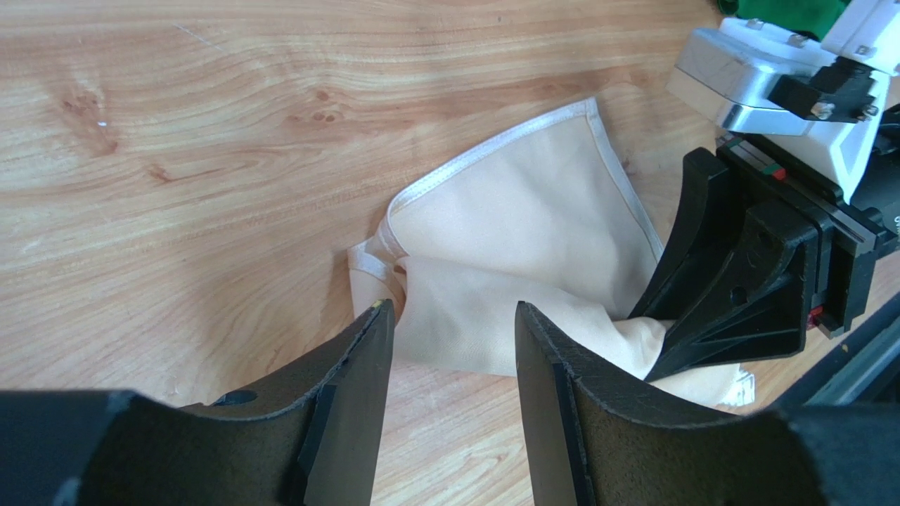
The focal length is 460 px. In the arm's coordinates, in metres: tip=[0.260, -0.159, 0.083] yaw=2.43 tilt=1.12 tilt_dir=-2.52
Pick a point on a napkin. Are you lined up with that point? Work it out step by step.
Napkin: at (528, 243)
Spot straight below the gripper: (385, 324)
Offset right in the image ≈ 0.082 m
Offset up in the image ≈ 0.048 m
Image right, in the arm's axes = (cos(yaw), sin(yaw)) = (cos(2.43), sin(2.43)) = (-0.757, 0.653)
Image up, in the arm's axes = (-sin(yaw), cos(yaw)) = (-0.653, -0.757)
Move = offset right · image right + offset up · image up = 0.082 · (-0.757, 0.653) + 0.048 · (-0.653, -0.757) = (-0.093, 0.017) m
Goal = tip + move = (0.260, -0.159) + (-0.093, 0.017) = (0.167, -0.142) m
Distance to move = √((-0.093)² + 0.017²) = 0.095 m
Lined up (within 0.02 m)? 0.095 ≥ 0.02, so no
